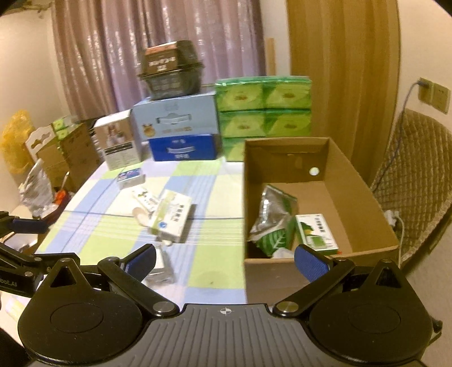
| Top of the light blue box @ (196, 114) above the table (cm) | 21 |
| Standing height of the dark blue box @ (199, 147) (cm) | 8 |
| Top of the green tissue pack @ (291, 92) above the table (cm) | 26 |
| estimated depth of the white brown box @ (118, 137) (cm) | 66 |
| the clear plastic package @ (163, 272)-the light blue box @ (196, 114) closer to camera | clear plastic package |
